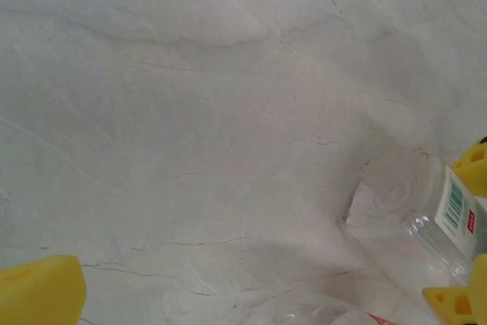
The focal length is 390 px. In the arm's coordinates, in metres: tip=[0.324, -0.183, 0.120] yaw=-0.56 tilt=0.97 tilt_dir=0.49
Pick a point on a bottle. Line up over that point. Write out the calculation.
Bottle: at (414, 219)
Spot straight below the gripper: (140, 272)
Offset right in the image ~ 0.114 m
Offset up in the image ~ 0.024 m
Image right, in the arm's axes = (cos(yaw), sin(yaw)) = (cos(-0.56), sin(-0.56)) = (0.847, -0.531)
Image up, in the arm's axes = (-sin(yaw), cos(yaw)) = (0.531, 0.847)
Move = offset right * image right + offset up * image up = 0.114 * (0.847, -0.531) + 0.024 * (0.531, 0.847) = (0.109, -0.040) m
Goal = tip + move = (0.324, -0.183) + (0.109, -0.040) = (0.433, -0.223) m
Length of the move = sqrt(0.109**2 + (-0.040)**2) = 0.116 m
Lined up already (within 0.02 m)? 0.116 >= 0.02, so no
